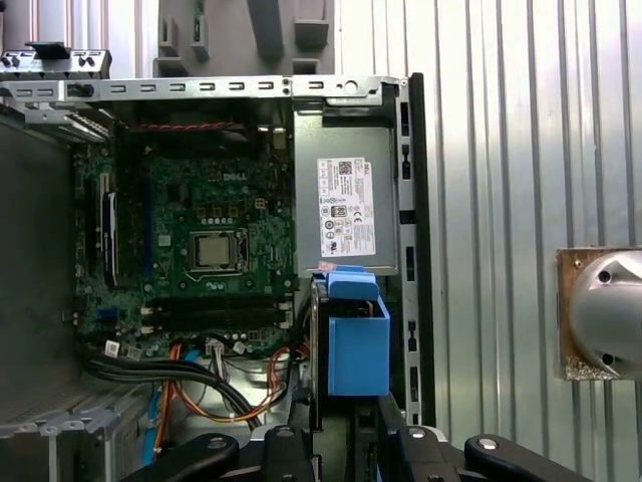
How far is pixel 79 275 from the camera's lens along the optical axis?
1.428 feet

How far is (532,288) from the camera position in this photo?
477mm

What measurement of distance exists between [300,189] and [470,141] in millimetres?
272

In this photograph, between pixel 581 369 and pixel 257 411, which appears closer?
pixel 257 411

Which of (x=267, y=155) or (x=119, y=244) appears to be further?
(x=267, y=155)

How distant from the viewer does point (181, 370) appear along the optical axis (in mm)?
381

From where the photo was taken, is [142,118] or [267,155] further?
[267,155]

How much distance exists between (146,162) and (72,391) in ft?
0.82

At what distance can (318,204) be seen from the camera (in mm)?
311

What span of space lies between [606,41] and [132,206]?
592 millimetres

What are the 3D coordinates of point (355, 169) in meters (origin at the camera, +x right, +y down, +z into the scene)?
(0.027, -0.061, 0.314)

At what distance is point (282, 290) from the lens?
0.45 meters

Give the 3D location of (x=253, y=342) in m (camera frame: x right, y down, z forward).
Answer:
(-0.076, 0.108, 0.443)

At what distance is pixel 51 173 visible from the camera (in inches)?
16.03

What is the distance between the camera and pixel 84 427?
0.30 m

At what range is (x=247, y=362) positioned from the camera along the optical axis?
44.3cm

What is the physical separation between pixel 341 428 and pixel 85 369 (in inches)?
13.58

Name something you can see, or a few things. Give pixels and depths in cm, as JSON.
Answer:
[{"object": "disk", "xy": [356, 345], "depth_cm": 12.9}, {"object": "power supply", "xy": [346, 206], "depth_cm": 31.2}, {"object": "motherboard", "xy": [200, 251], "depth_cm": 44.1}]
